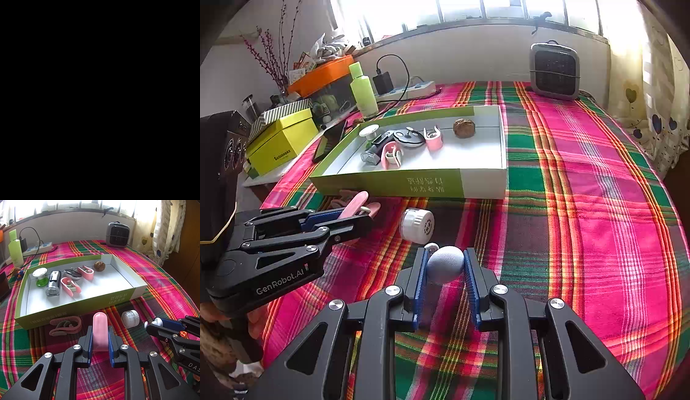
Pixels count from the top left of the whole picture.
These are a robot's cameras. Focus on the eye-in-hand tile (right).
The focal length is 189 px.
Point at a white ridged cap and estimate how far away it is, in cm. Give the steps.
Location: (416, 225)
Edges: (412, 243), (421, 208)
Apparent size = sqrt((421 - 412)**2 + (243 - 208)**2) = 36 px
Physical size ~ 2.7 cm
Distance = focal length * physical size / apparent size = 189 * 2.7 / 36 = 14.2 cm
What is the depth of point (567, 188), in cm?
16.0
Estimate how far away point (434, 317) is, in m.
0.113
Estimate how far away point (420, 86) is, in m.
0.434
